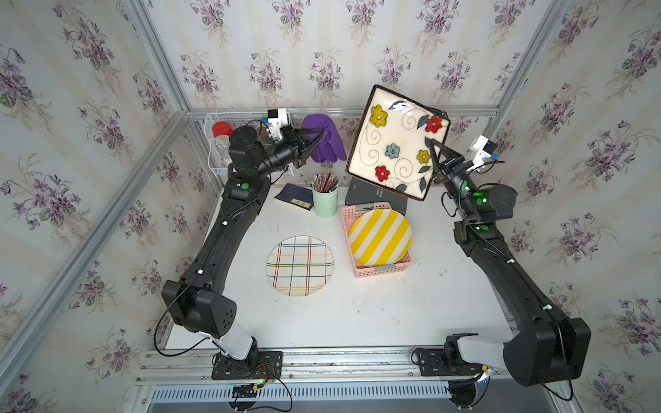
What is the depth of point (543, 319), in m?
0.409
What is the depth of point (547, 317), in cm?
41.2
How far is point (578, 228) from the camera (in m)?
0.696
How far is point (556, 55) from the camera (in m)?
0.756
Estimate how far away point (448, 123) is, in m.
0.599
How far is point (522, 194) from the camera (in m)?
0.894
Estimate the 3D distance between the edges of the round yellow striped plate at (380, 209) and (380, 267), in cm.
24.2
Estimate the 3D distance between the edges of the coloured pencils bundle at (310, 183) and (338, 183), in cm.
11.9
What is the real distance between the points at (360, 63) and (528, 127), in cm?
61.4
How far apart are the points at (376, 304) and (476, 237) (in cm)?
45.6
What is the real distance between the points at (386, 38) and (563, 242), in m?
0.827
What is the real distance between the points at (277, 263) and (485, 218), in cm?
71.0
